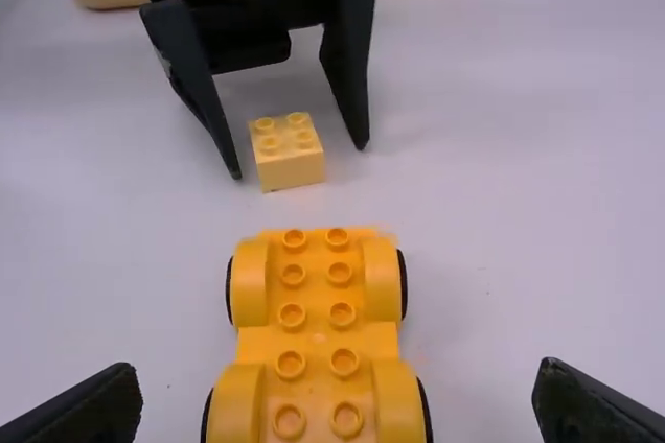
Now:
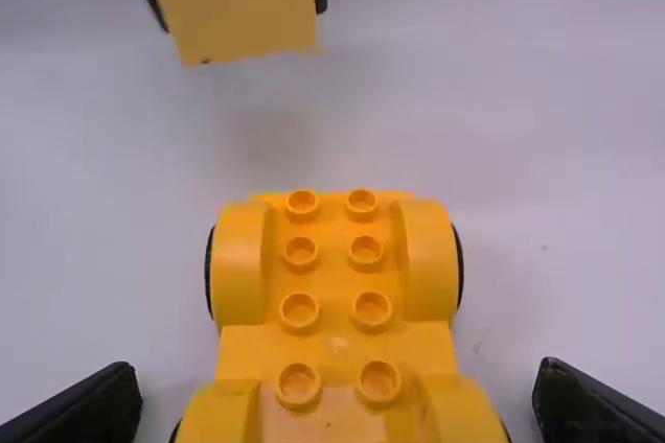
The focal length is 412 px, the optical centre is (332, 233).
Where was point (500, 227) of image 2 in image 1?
[448, 252]
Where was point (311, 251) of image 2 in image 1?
[300, 273]
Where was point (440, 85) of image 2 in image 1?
[411, 134]
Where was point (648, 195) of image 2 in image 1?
[568, 226]
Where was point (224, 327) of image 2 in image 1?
[240, 328]
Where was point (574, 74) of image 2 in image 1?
[522, 123]
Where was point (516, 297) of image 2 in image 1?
[455, 306]
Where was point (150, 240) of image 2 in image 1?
[182, 265]
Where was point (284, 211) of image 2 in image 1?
[282, 245]
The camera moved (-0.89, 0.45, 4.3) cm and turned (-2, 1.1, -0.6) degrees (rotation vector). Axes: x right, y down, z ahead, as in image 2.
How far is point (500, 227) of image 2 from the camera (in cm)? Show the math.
In image 1: (448, 252)
Lens distortion: small
With the camera's turn undone = (448, 252) rotated by (2, -1.1, 0.6) degrees = (439, 239)
Disparity in x = 439 - 500 = -61 px
Pixels from centre = 439 - 332 = 107 px
Depth = (focal length · move right - pixels from centre · move ahead) / disparity = (412 · (-0.89) - 107 · 4.3) / (-61) = (-366.68 - 460.1) / (-61) = -826.78 / (-61) = 13.6 cm
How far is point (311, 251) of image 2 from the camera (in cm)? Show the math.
In image 1: (300, 273)
Lens distortion: small
With the camera's turn undone = (300, 273) rotated by (2, -1.1, 0.6) degrees = (292, 258)
Disparity in x = 292 - 311 = -19 px
Pixels from centre = 292 - 332 = -40 px
Depth = (focal length · move right - pixels from centre · move ahead) / disparity = (412 · (-0.89) - (-40) · 4.3) / (-19) = (-366.68 - (-172)) / (-19) = -194.68 / (-19) = 10.2 cm
